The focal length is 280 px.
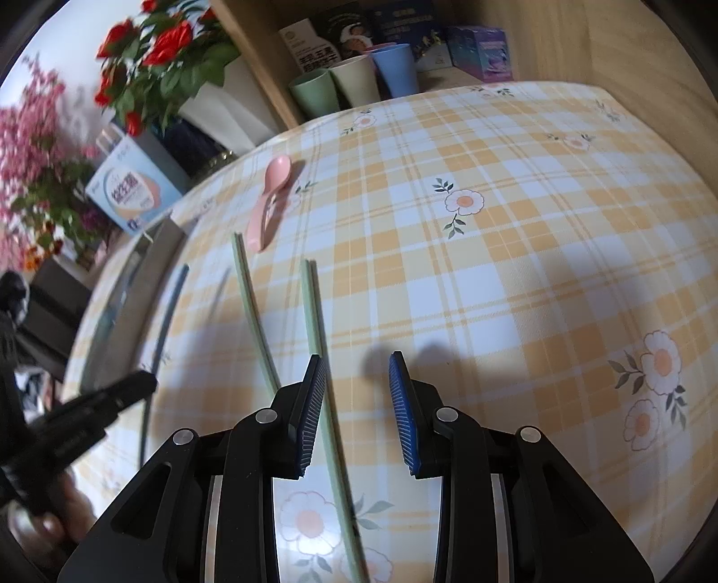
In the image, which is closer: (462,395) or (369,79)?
(462,395)

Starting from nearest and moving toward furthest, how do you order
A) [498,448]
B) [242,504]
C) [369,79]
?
[242,504]
[498,448]
[369,79]

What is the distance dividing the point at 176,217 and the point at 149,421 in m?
0.379

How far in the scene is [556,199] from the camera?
0.157 metres

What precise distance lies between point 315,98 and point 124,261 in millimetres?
519

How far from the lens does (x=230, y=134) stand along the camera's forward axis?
37.7 cm

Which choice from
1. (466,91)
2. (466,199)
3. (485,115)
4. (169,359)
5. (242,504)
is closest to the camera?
(242,504)

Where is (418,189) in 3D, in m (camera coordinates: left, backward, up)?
(-0.053, -0.211, 0.089)

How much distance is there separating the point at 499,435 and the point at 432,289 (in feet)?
0.328

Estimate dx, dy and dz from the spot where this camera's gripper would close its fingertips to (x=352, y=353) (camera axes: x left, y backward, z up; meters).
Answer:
(0.002, -0.026, 0.005)

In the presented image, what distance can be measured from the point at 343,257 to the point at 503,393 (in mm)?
137

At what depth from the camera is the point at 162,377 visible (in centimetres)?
20.6

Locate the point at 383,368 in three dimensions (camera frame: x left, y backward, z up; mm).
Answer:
(-15, -144, -38)

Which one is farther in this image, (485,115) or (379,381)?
(485,115)

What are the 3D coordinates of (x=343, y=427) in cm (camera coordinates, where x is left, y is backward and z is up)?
(0.5, -13.3, -6.7)

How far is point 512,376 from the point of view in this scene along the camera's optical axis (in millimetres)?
116

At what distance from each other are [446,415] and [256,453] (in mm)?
56

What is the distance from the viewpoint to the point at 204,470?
0.205ft

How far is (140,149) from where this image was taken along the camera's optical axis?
0.416 metres

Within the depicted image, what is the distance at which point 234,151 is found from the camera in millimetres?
426

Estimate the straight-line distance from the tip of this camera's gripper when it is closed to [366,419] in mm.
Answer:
26

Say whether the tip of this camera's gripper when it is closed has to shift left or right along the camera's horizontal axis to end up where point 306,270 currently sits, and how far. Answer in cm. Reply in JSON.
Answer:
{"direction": "left", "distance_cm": 3.6}

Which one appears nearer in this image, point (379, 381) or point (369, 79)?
point (379, 381)

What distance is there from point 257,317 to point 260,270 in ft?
0.160

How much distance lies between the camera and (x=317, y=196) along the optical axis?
0.840 feet

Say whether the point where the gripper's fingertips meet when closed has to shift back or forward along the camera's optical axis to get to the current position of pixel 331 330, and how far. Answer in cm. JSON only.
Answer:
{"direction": "forward", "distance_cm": 3.9}

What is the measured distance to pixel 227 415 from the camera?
0.161 m
